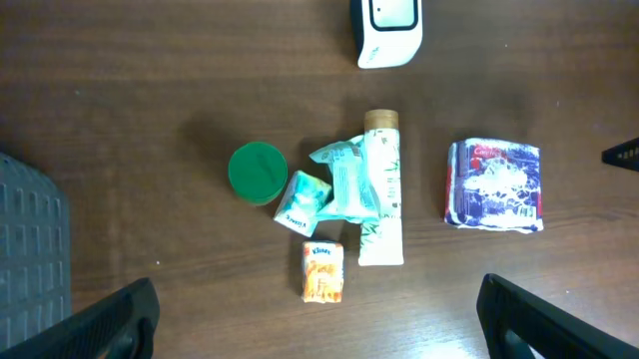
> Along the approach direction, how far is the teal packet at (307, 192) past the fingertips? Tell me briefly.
About 29.9 cm, forward only.
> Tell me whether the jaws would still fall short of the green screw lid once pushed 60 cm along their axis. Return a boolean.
False
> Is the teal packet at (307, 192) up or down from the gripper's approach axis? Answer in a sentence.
Move the gripper down.
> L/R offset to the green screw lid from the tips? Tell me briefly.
Approximately 7.0 cm to the left.
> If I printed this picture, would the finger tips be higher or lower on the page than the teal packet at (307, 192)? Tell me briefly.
In the picture, the finger tips appear lower than the teal packet at (307, 192).
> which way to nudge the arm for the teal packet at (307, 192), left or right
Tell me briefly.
left
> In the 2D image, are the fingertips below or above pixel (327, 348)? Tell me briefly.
The fingertips appear above pixel (327, 348) in the 2D image.
